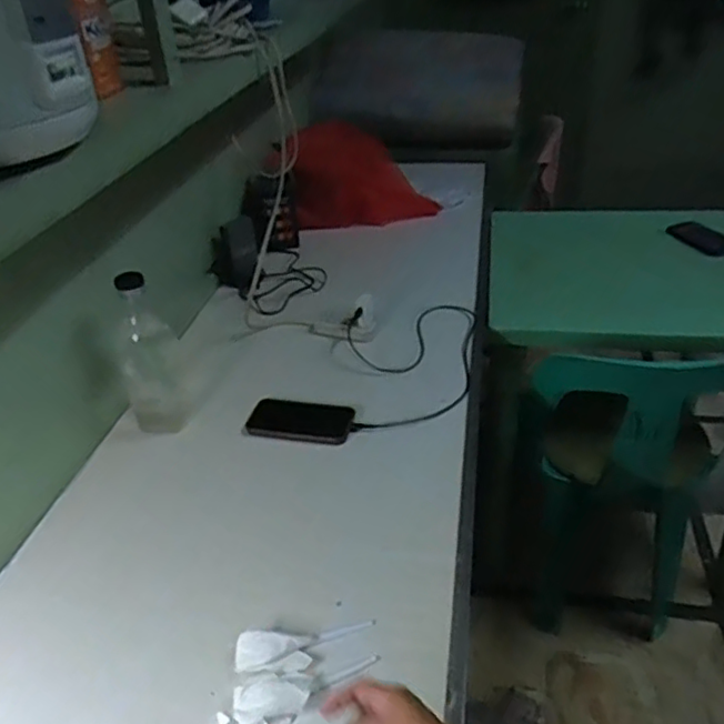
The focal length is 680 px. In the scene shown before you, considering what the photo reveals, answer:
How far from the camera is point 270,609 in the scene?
766 millimetres

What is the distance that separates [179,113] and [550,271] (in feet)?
3.40

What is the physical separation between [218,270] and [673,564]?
1.25m

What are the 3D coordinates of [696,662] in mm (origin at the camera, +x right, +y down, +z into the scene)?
(673, 604, 1363)

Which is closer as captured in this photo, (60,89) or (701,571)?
(60,89)

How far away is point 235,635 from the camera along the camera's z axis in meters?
0.74

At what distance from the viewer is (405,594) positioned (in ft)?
2.56

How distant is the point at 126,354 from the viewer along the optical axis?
983 mm

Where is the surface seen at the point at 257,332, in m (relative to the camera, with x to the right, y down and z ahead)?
(-0.195, -0.055, 1.259)

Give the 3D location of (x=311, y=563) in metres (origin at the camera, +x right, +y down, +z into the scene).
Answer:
(-0.061, 0.243, 0.819)

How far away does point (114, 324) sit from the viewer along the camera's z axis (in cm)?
95.5

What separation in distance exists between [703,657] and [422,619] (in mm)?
918

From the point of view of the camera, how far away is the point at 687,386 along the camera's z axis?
109.5cm

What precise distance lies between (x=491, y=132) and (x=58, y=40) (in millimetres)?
1683

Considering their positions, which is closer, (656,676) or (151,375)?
(151,375)

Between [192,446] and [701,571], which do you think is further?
[701,571]

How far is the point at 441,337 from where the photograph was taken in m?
1.24

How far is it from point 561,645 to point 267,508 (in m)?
0.91

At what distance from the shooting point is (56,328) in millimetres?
877

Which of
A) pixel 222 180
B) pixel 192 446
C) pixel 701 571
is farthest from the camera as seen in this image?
pixel 701 571

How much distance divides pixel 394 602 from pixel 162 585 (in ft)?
0.90

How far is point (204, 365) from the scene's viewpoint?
1136mm

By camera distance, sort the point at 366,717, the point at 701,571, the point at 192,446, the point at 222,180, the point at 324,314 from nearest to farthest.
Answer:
1. the point at 366,717
2. the point at 192,446
3. the point at 324,314
4. the point at 222,180
5. the point at 701,571
